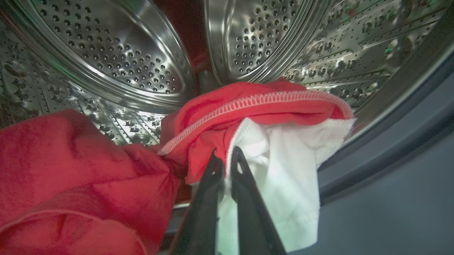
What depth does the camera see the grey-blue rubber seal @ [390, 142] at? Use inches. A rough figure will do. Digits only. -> 8
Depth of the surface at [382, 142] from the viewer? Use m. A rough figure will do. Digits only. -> 0.22
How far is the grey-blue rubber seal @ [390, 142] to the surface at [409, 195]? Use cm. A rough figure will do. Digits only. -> 7
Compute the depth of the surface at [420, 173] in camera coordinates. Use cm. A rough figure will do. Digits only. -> 19
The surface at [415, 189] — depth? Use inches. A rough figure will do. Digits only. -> 8
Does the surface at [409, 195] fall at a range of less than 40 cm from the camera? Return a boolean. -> True
